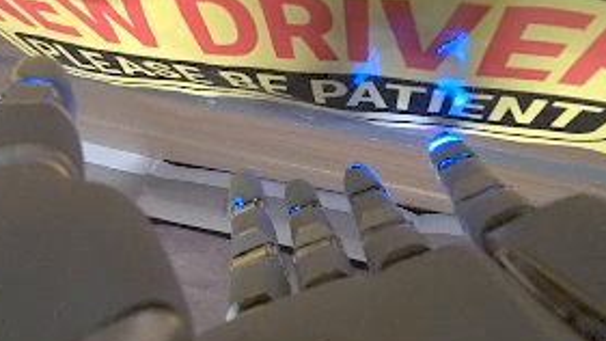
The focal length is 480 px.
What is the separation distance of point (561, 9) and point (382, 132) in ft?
0.37

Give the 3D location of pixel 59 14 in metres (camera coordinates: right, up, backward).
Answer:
(-0.093, 0.055, -0.170)

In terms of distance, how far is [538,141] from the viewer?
7.90 inches

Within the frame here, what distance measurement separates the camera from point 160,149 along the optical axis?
38.1cm

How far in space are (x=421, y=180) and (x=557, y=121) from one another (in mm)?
121

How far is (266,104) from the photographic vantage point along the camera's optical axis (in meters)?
0.23

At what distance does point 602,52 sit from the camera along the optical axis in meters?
0.14

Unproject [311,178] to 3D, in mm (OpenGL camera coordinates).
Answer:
(4, -5, -354)

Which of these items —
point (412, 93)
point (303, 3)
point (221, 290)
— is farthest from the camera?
point (221, 290)

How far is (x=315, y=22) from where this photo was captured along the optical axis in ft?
0.48

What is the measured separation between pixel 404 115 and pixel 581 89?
0.201 feet

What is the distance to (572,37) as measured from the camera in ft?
0.43

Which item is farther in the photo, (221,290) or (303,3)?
(221,290)

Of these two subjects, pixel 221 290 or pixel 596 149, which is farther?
pixel 221 290

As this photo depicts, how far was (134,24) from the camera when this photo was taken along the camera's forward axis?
164 millimetres

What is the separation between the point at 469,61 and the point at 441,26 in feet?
0.07

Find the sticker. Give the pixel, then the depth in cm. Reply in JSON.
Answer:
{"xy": [352, 42], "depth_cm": 15.3}

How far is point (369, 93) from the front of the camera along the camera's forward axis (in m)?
0.19
